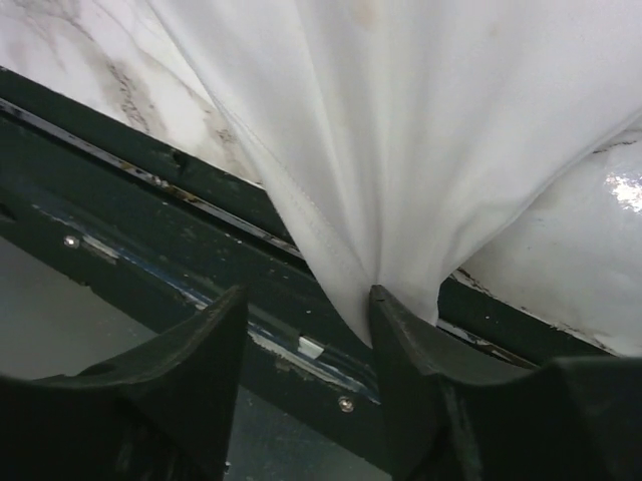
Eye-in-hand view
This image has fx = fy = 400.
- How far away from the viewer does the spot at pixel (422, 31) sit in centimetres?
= 13.5
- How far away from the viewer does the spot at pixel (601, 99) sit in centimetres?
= 12.4
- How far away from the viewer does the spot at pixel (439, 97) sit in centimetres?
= 14.2
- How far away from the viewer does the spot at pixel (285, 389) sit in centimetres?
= 26.7
